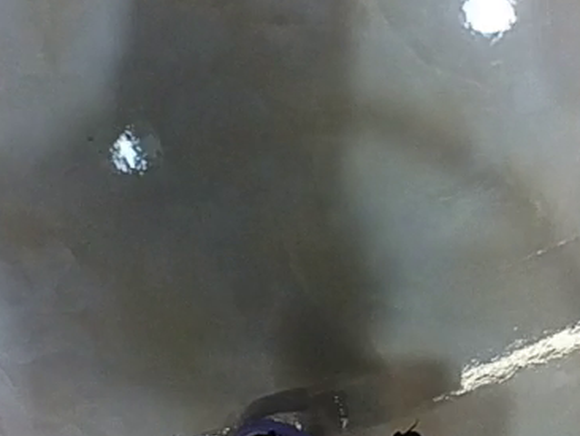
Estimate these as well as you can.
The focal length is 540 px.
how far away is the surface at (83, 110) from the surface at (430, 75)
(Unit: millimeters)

61 millimeters

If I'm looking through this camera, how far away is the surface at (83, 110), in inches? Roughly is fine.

4 inches

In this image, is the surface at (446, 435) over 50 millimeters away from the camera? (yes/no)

Yes

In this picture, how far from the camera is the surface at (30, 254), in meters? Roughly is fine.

0.10 meters

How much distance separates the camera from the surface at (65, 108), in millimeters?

93 millimeters

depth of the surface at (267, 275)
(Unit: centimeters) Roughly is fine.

10 centimeters

